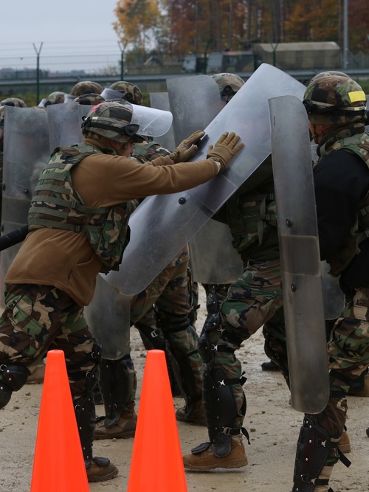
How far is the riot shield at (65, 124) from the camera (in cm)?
619.5
